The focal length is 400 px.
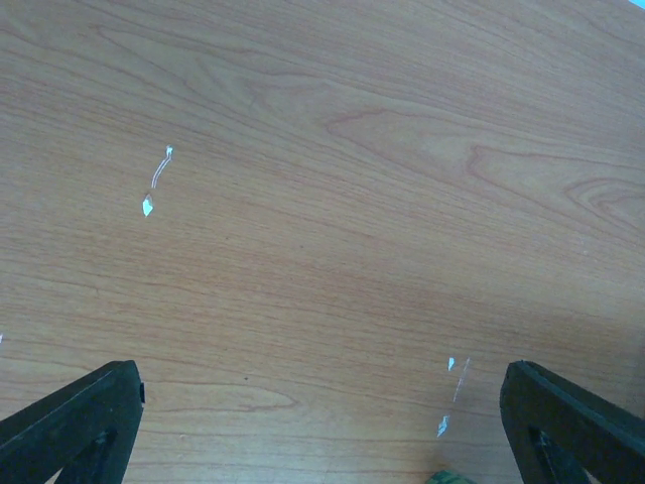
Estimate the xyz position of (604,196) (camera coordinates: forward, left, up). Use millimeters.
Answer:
(317, -232, 39)

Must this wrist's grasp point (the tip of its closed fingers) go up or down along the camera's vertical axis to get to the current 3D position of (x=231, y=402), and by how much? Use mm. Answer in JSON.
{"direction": "down", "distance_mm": 50}

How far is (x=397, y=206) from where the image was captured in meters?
0.255

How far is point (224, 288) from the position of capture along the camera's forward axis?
21.5cm

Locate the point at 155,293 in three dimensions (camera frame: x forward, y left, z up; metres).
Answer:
(0.203, 0.084, -0.026)

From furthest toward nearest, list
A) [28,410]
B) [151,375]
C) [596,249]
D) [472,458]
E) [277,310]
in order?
1. [596,249]
2. [472,458]
3. [277,310]
4. [151,375]
5. [28,410]

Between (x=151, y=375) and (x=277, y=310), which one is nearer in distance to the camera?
(x=151, y=375)

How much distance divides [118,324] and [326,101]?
17.4 cm

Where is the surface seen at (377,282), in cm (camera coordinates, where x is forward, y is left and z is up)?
(24.4, -3.6, -2.4)

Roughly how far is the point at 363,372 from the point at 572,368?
0.554 feet

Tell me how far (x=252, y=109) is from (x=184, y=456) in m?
0.192

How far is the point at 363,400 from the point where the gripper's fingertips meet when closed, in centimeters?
15.1

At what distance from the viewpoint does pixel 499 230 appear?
0.279 meters

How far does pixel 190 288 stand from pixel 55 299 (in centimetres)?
6.3

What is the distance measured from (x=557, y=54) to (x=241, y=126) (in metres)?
0.270

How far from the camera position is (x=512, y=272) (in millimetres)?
278

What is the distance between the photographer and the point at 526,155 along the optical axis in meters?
0.295

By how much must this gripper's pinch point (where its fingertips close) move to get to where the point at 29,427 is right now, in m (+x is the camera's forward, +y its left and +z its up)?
(-0.034, 0.046, 0.006)

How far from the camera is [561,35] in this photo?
12.66 inches

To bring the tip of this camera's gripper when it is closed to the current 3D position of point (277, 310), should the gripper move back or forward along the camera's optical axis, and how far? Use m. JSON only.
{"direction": "forward", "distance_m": 0.127}

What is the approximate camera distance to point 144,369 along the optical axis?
0.198m

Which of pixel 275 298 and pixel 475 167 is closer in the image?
pixel 275 298

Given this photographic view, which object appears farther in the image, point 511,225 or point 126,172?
point 511,225

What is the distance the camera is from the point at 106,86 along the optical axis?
207 mm

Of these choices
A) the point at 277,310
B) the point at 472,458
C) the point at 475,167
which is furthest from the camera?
the point at 475,167

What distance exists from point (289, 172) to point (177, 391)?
0.440 feet

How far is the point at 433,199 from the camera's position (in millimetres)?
264
